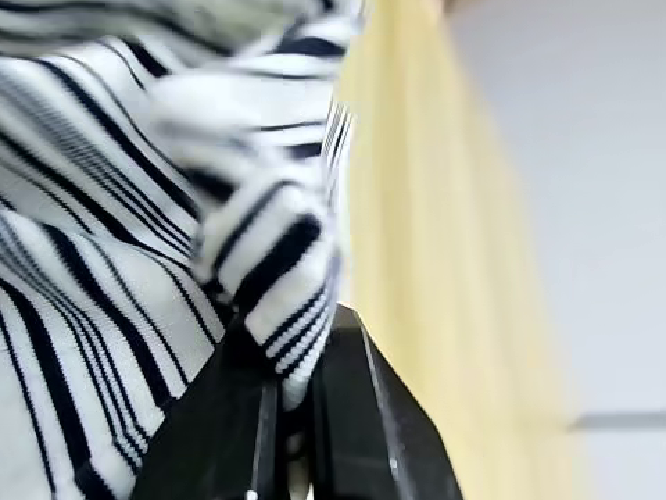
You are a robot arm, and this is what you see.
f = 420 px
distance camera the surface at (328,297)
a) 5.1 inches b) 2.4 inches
b
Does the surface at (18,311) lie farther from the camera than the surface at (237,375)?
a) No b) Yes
b
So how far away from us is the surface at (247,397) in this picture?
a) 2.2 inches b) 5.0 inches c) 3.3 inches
a
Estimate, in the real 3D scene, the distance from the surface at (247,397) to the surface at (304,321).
0.5 inches.
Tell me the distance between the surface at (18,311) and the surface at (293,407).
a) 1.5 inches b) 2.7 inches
b
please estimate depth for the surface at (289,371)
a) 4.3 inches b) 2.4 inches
b
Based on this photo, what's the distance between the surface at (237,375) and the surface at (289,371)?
0.3 inches.
